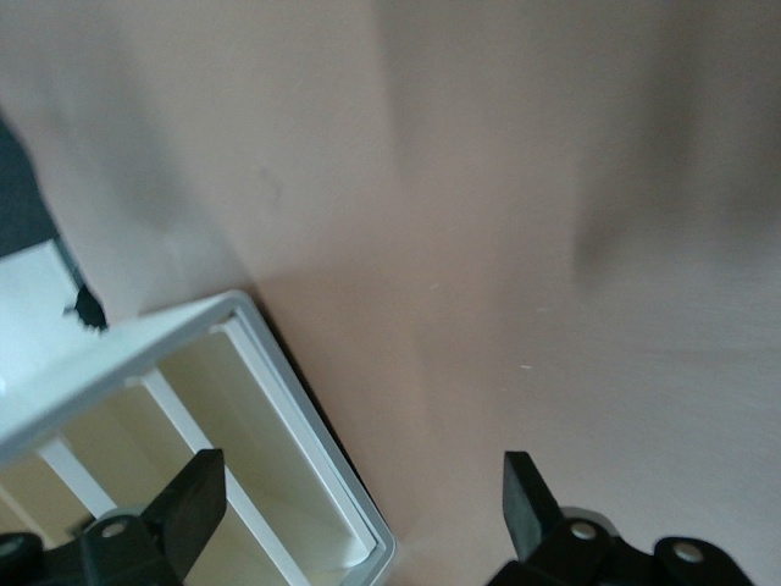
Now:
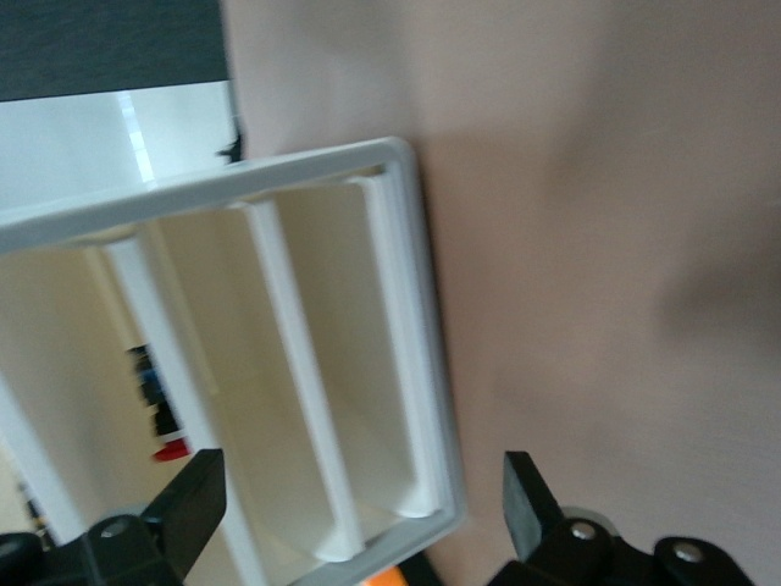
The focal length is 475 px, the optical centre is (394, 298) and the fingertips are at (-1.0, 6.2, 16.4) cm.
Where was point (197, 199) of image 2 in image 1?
[98, 391]
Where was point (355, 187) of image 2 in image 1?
[218, 334]
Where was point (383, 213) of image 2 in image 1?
[244, 346]
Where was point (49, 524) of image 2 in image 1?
out of view
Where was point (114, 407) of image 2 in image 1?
out of view
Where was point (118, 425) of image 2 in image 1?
out of view
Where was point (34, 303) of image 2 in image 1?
out of view
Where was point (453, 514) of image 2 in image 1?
[385, 546]
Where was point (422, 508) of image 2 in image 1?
[362, 552]
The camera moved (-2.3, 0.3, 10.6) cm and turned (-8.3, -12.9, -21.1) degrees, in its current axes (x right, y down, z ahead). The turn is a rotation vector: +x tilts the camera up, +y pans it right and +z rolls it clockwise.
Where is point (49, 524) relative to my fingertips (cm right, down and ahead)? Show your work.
Match in image 1: out of view, so can't triangulate
Depth by eye ~ 22.7 cm
Right of the camera ~ -16.7 cm
Down from the camera ~ 10.9 cm
From the fingertips = (right, down, depth) - fingertips = (-16.7, 10.9, 22.7) - (-1.0, 6.2, 16.4) = (-15.7, 4.7, 6.3) cm
Between the fingers? no
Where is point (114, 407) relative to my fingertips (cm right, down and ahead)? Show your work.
Match in image 1: out of view, so can't triangulate
Depth by eye ~ 33.8 cm
Right of the camera ~ -20.2 cm
Down from the camera ~ 7.8 cm
From the fingertips = (right, down, depth) - fingertips = (-20.2, 7.8, 33.8) - (-1.0, 6.2, 16.4) = (-19.2, 1.6, 17.4) cm
Between the fingers? no
